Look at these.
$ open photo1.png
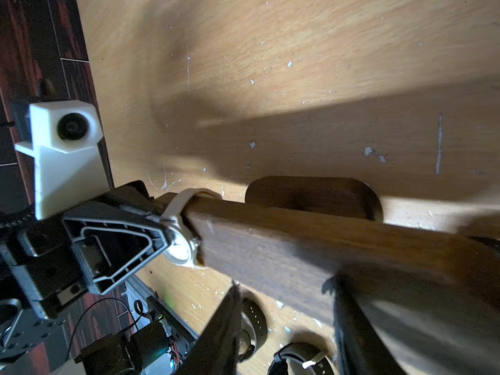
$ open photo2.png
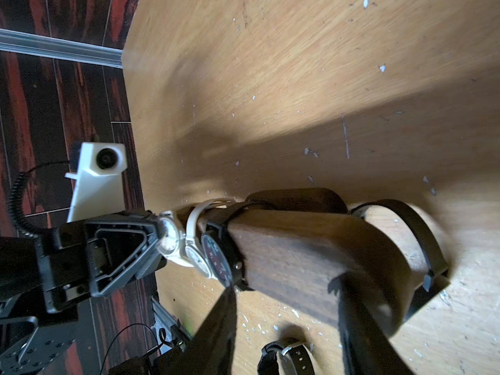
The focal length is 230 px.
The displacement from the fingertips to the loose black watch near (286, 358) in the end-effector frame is 0.4 centimeters to the right, 17.6 centimeters down and 6.4 centimeters forward.
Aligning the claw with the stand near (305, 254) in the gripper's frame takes 1.0 centimeters to the right and 1.0 centimeters up.
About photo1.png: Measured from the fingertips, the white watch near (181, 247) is 9.4 centimeters away.
